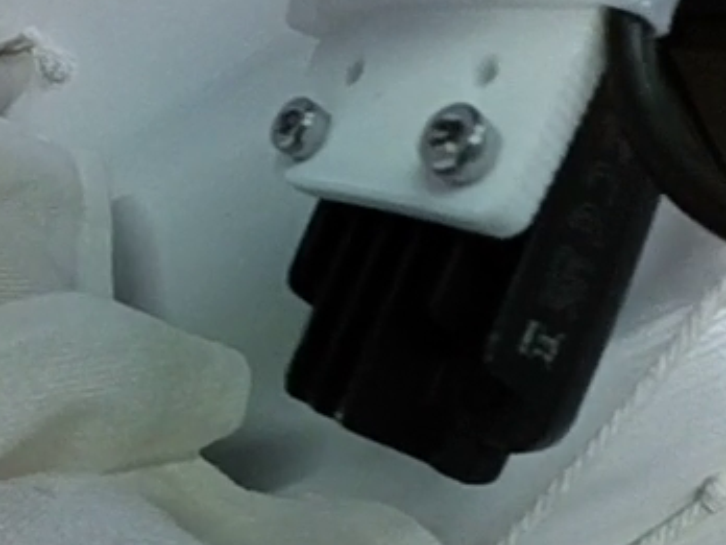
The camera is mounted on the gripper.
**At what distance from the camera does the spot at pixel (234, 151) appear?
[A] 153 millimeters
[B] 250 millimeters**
[B] 250 millimeters

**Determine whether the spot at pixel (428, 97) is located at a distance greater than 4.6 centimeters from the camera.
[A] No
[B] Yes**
[B] Yes

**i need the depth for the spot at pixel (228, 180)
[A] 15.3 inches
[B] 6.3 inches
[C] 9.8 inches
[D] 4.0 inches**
[C] 9.8 inches

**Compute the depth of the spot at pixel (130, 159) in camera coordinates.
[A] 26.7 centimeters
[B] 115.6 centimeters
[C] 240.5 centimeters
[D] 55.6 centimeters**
[A] 26.7 centimeters

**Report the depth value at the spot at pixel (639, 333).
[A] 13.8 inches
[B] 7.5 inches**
[B] 7.5 inches

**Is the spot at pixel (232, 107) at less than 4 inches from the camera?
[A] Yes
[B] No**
[B] No

